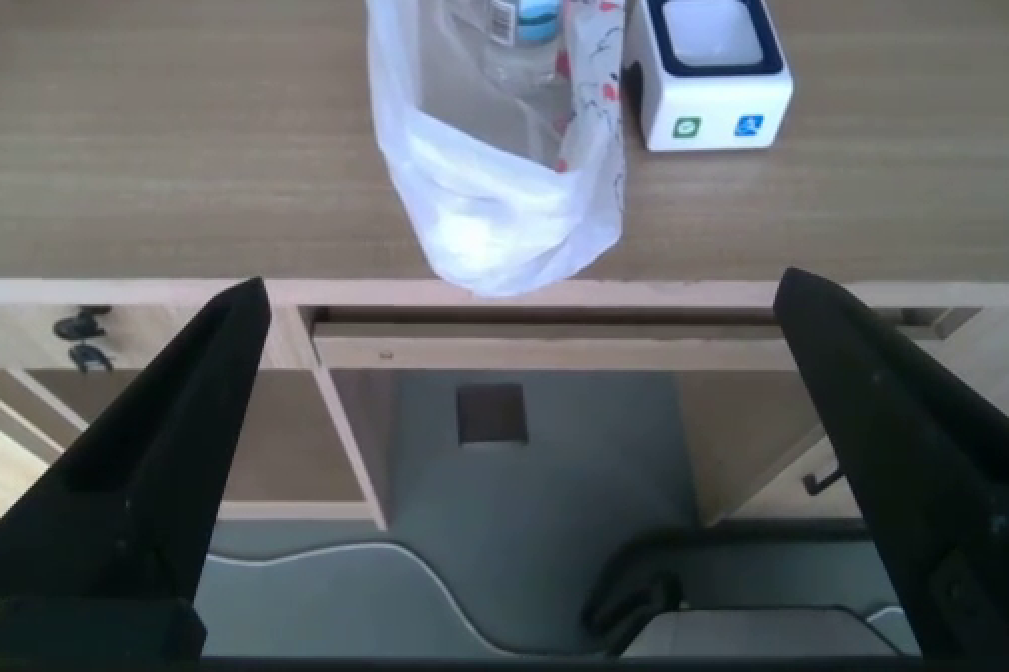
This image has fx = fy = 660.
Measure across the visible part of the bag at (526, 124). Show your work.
True size: about 13.3 cm
Endpoints: (375, 124), (621, 124)
Apparent size = 621 - 375 = 246 px
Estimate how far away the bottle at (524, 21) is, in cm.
47.7
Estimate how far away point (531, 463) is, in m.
1.080
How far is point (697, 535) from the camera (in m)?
1.020
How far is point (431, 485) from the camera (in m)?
1.059
